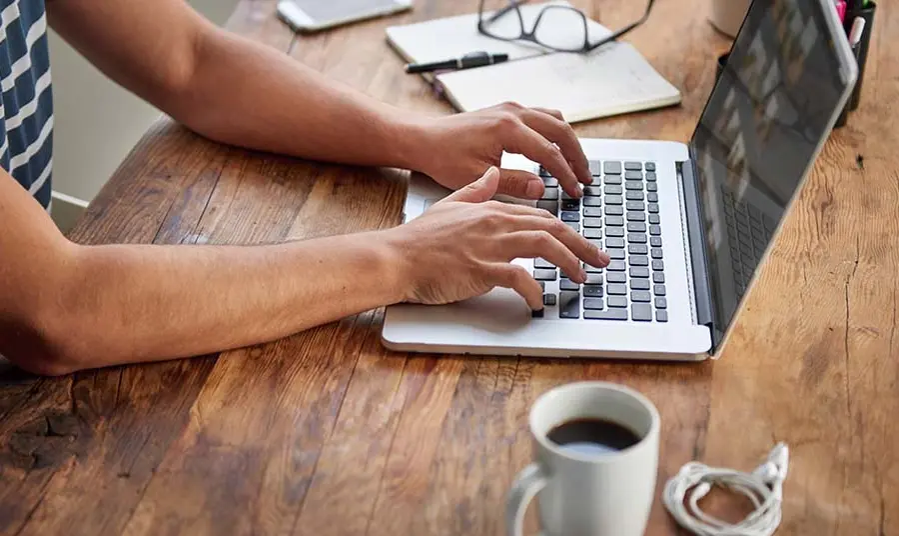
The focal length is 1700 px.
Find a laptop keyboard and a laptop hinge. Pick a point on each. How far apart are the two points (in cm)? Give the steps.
Laptop keyboard: at (619, 238), depth ≈ 182.2 cm
Laptop hinge: at (697, 246), depth ≈ 179.7 cm
Difference in the image plane ≈ 8.0 cm
Depth difference = 182.2 - 179.7 = 2.5 cm
Straight-line distance = √(difference in the image plane² + depth difference²) = √(8.0² + 2.5²) = 8.4 cm
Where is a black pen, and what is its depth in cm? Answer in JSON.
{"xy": [457, 63], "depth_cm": 216.3}
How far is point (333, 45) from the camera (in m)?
2.261
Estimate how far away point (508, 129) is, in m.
1.914
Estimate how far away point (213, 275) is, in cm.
168.8
